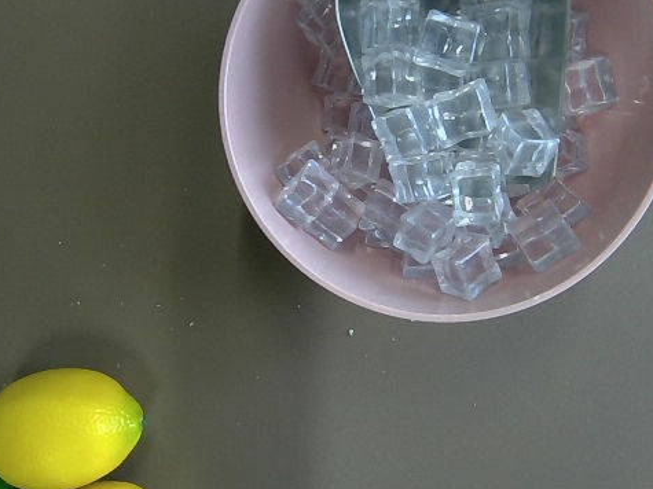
(1) how far is the spot at pixel (402,389) from the spot at pixel (81,427) in real life
Reply in plain English.
Solution: 18.3 centimetres
(2) What's the depth of the spot at pixel (81,427) in this frame? Reply in plain English.
Solution: It's 35.0 centimetres away.
(3) What's the range from the camera to the spot at pixel (402,389)? Reply in plain English.
Solution: Maybe 38.6 centimetres.
(4) The spot at pixel (487,217) and the spot at pixel (558,234): distance? Reply in plain English.
Solution: roughly 3.5 centimetres
(5) Looking at this photo, what's the depth of the spot at pixel (458,122)? Reply in plain English.
Solution: About 28.2 centimetres.
